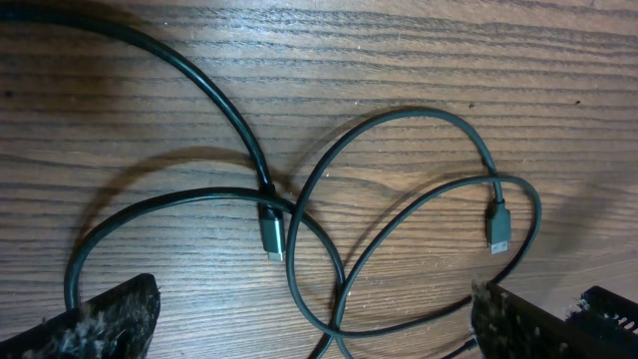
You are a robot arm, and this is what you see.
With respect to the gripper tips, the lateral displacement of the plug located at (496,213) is 4.5 in to the right.
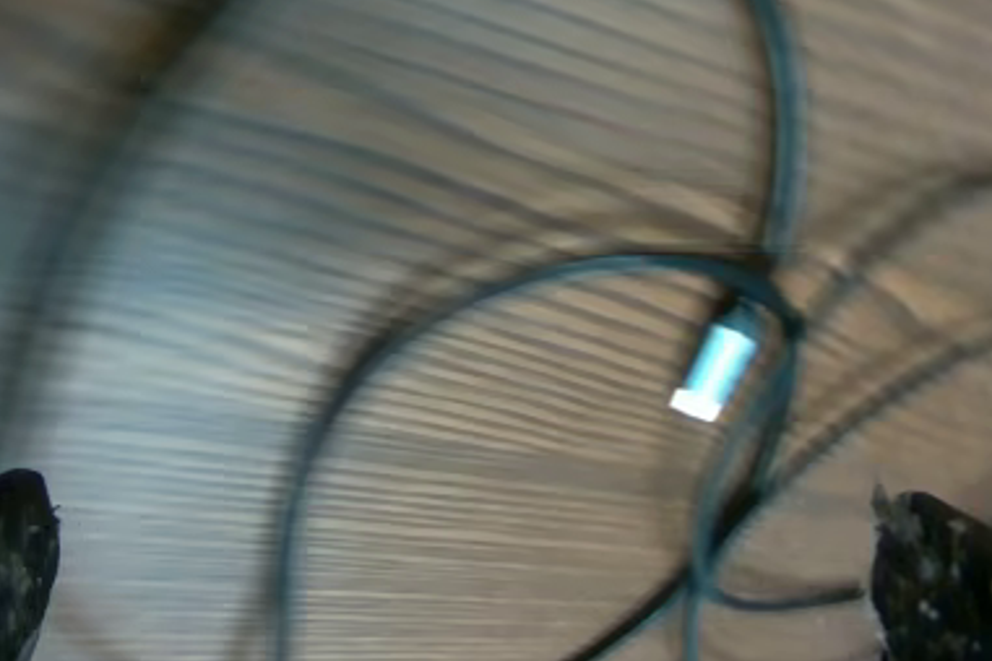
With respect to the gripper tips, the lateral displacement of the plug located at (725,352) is 2.3 in to the right.
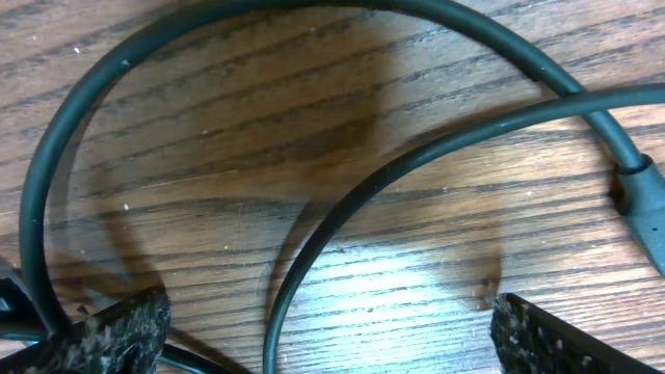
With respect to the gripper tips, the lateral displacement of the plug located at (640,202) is 2.9 in to the right.
